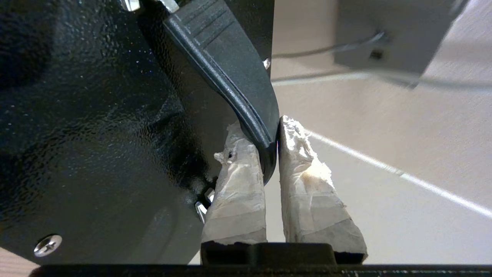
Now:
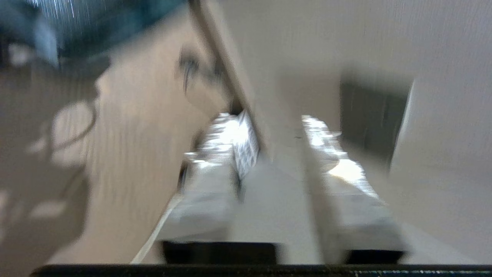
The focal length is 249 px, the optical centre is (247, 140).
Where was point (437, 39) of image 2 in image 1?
out of view
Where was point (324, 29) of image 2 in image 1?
out of view
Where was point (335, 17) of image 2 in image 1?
out of view
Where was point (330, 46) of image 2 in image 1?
out of view
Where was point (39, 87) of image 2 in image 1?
out of view
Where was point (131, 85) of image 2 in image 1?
out of view
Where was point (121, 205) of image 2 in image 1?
out of view
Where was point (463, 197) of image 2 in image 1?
[453, 121]
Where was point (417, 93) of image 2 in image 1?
out of view
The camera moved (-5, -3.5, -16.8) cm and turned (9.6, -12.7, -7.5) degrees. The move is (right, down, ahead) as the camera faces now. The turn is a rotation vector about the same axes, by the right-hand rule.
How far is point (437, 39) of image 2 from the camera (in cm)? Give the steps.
Match in image 1: out of view, so can't triangulate
Depth by eye: about 25.3 cm
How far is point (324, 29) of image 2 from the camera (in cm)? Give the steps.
Match in image 1: out of view, so can't triangulate
Depth by eye: about 32.9 cm
